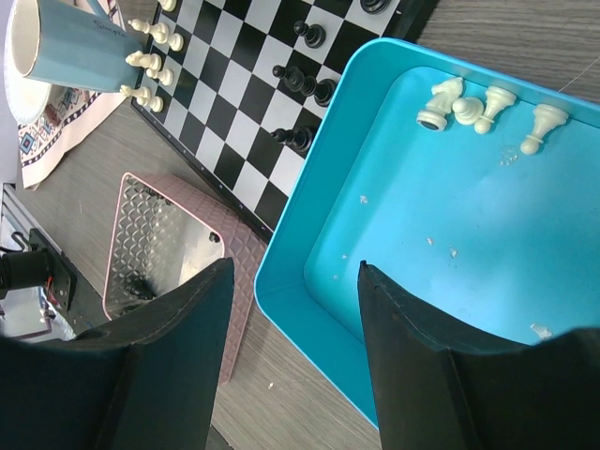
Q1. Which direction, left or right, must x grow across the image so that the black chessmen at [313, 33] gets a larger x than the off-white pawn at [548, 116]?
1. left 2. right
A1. 1.

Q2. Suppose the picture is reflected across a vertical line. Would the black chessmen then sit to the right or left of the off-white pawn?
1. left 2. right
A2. 2.

